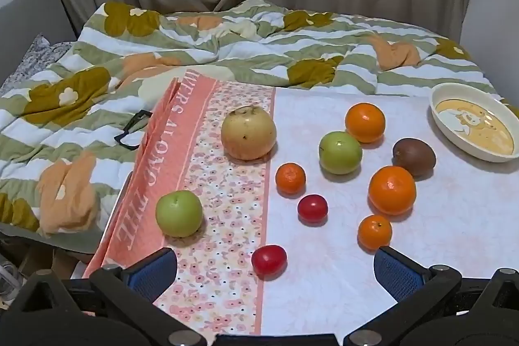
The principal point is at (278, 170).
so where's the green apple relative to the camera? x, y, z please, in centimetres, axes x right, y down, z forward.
-10.0, 3.4, 30.4

